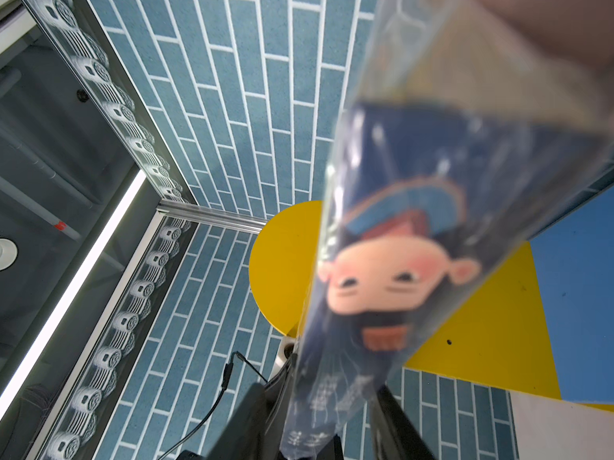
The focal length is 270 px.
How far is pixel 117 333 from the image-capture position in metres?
0.633

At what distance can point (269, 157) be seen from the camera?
1.876 ft

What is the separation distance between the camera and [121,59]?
17.75 inches

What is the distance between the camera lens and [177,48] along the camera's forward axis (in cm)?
41.7

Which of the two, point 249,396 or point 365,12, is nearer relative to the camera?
point 249,396

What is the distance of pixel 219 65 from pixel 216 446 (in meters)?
0.474

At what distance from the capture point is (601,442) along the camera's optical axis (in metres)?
0.363

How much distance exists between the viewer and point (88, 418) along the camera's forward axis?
550mm

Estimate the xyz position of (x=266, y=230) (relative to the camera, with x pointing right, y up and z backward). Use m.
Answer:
(-0.058, -0.002, -0.388)

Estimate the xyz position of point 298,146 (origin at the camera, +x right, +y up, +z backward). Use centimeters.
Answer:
(-1.4, 15.1, -52.8)

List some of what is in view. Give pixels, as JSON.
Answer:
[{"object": "cover", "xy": [389, 281]}]

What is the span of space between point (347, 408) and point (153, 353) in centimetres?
66.3

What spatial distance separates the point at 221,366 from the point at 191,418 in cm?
10.7

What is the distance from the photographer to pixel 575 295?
0.306 meters

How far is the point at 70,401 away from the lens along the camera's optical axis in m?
0.563

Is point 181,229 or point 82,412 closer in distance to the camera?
point 82,412

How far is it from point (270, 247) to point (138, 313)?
0.492 metres

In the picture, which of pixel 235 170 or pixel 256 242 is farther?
pixel 235 170
